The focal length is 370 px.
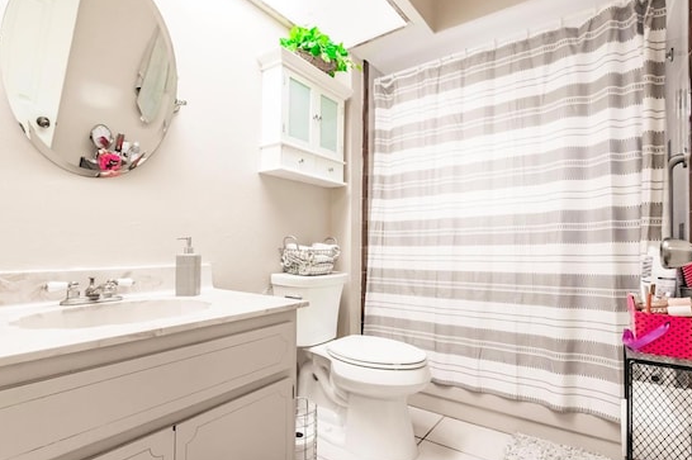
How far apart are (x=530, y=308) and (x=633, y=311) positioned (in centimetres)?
63

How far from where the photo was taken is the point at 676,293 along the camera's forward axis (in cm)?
124

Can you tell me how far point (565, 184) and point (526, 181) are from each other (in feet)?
0.56

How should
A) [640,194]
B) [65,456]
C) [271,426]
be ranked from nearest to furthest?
[65,456]
[271,426]
[640,194]

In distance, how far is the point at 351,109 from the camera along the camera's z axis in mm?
2322

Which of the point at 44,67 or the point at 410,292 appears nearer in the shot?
the point at 44,67

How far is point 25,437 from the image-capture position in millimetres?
662

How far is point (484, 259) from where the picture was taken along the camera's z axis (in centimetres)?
194

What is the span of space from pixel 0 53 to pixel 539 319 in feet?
7.38

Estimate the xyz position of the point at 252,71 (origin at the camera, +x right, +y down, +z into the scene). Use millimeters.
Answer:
(-458, -779, 1845)

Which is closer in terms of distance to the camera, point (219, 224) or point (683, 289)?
point (683, 289)

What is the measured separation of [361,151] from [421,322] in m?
1.12

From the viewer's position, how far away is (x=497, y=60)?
1.96 meters

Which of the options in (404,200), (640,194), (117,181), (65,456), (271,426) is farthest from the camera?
(404,200)

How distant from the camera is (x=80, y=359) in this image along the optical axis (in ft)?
2.43

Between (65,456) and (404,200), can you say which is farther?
(404,200)

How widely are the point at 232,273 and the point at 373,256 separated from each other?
2.97 ft

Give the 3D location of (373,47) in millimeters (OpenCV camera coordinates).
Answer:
(165, -1103, 2275)

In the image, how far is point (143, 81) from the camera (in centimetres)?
140

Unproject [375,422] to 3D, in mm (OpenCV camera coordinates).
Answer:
(130, 837, 1602)

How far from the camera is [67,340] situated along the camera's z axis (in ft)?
2.40

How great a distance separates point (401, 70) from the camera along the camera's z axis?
8.32 feet

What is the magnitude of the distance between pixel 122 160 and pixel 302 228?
3.29 ft
